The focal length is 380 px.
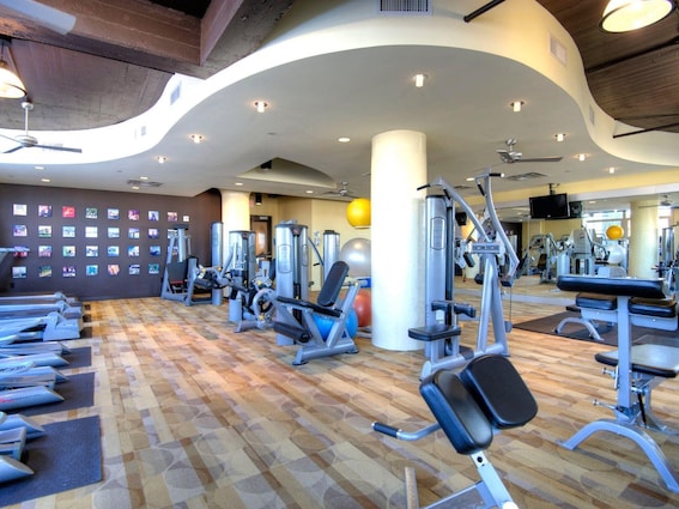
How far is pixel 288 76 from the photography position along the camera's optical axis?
10.3ft

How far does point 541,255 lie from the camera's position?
388 inches

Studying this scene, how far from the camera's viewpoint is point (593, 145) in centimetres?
537

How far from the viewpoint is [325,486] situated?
6.24 feet

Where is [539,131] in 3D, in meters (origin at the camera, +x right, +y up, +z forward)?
(2.45, 1.51, 4.69)

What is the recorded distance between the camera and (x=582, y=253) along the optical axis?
904cm

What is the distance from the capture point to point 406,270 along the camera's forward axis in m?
4.50

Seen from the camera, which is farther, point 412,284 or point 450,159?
point 450,159

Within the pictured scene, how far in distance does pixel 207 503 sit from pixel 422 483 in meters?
1.05

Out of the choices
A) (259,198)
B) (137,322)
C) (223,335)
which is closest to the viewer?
(223,335)

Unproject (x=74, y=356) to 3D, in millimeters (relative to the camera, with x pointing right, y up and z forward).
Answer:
(-2966, -1140, 4150)

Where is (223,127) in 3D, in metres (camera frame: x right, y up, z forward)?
(-1.40, 1.52, 4.49)

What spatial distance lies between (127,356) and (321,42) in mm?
3810

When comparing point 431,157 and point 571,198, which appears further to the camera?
point 571,198

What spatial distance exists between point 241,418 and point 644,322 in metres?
2.55

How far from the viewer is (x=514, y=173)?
7102 millimetres

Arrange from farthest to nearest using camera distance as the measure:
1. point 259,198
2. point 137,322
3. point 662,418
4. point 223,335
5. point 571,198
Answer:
1. point 259,198
2. point 571,198
3. point 137,322
4. point 223,335
5. point 662,418

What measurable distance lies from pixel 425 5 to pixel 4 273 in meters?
9.93

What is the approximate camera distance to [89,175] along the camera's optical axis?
736 centimetres

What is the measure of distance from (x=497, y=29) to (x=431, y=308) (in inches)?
99.2

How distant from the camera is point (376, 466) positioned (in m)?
2.08

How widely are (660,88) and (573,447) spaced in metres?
5.16

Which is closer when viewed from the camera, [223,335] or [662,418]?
[662,418]
